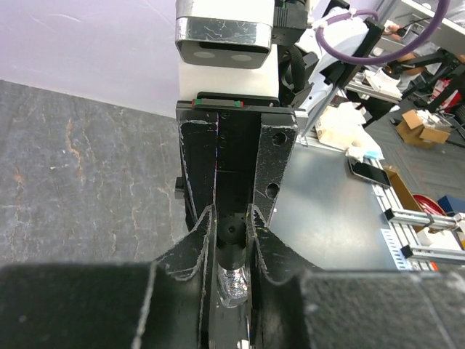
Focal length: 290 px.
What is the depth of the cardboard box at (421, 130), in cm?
276.6
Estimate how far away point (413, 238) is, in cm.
78.0
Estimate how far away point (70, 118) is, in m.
0.650
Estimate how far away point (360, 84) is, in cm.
127.9
